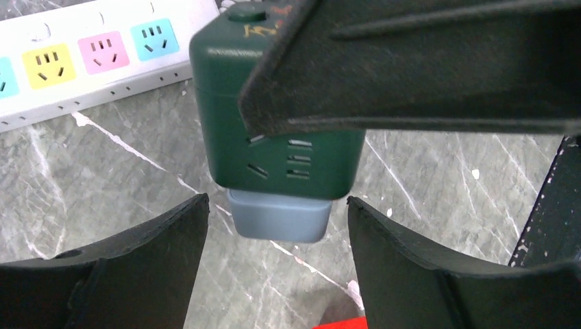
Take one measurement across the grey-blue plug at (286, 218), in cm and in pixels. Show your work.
Physical span ~ 4.0 cm
Edges: (231, 212), (327, 223)
Apparent span = sqrt((327 - 231)**2 + (223 - 212)**2) = 97 px
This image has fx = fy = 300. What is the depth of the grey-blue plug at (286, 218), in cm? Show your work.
Depth = focal length * physical span / apparent span = 300 * 4.0 / 97 = 12.4 cm
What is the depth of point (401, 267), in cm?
7.7
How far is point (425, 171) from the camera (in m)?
0.30
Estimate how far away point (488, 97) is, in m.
0.06
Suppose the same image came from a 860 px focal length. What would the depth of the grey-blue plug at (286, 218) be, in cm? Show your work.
Depth = focal length * physical span / apparent span = 860 * 4.0 / 97 = 35.5 cm
